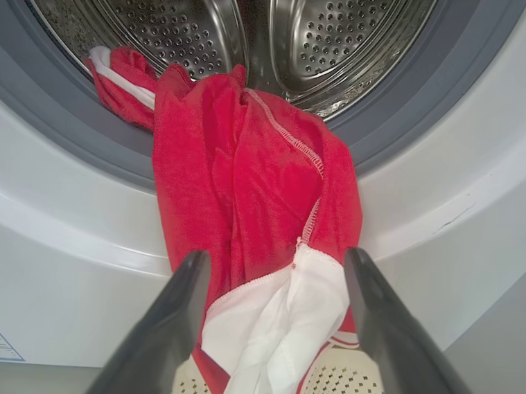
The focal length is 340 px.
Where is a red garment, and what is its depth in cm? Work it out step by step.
Pixel: (243, 184)
Edge pixels: (156, 186), (319, 118)
Span in the image = sqrt((319 - 156)**2 + (186 - 118)**2) = 177 px
True span ~ 12.4 cm
Distance = focal length * true span / span in the image = 340 * 12.4 / 177 = 23.8 cm
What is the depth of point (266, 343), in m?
0.203
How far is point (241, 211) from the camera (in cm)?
24.0
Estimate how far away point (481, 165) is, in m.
0.243
